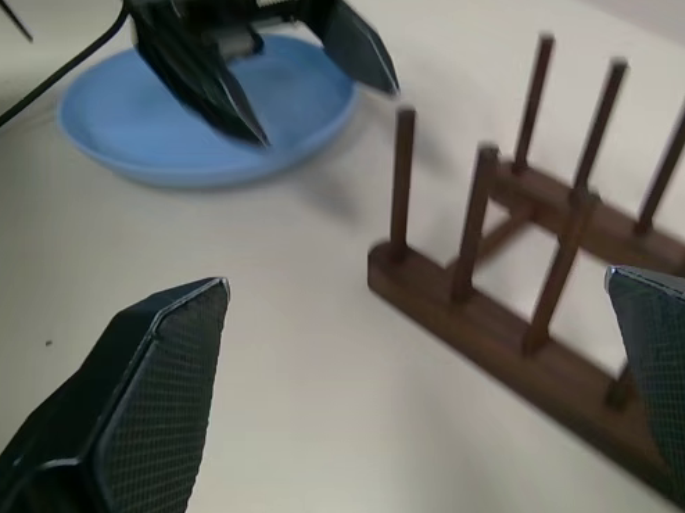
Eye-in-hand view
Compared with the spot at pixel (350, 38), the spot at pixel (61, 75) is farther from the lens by 0.130 m.
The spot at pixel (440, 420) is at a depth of 0.217 m.
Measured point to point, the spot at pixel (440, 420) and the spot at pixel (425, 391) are 0.015 m apart.
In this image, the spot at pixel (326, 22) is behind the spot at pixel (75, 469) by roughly 0.227 m.
